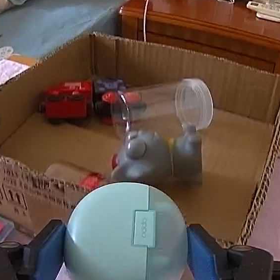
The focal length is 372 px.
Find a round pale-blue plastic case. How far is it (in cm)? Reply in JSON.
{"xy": [125, 246], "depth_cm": 11.8}
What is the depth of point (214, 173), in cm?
32.8
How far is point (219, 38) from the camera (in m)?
0.871
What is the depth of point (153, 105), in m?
0.346
